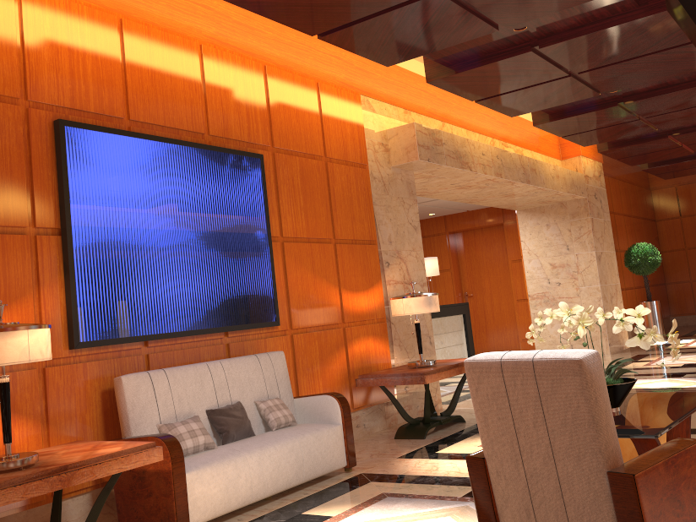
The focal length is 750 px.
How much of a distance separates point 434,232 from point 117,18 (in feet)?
38.4

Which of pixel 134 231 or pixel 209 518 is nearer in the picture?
pixel 209 518

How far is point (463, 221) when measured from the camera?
16.0 m

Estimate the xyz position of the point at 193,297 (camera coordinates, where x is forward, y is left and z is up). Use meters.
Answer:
(5.43, 1.13, -0.27)

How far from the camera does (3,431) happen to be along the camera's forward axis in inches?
140

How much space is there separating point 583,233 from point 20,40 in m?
10.7

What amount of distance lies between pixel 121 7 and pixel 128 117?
83 centimetres

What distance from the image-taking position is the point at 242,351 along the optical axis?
588 cm

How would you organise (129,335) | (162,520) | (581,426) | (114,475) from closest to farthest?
1. (581,426)
2. (114,475)
3. (162,520)
4. (129,335)

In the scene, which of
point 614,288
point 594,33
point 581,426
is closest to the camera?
point 581,426

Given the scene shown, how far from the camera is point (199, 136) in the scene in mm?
5805

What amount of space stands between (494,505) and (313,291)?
13.1ft

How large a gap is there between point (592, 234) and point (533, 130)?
2214 millimetres

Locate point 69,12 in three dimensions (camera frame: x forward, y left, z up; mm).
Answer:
(4888, 1860, 1662)

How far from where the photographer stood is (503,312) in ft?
52.1

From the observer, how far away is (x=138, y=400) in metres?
4.64

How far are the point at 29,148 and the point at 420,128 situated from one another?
468 centimetres

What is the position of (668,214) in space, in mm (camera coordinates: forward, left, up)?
(18968, -8013, 1180)

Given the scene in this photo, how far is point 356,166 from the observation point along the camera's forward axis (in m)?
7.68

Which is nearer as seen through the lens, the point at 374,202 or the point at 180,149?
the point at 180,149

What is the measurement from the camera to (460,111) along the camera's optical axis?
10.1 m

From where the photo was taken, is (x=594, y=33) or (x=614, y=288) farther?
(x=614, y=288)

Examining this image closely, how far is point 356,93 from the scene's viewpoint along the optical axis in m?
7.86
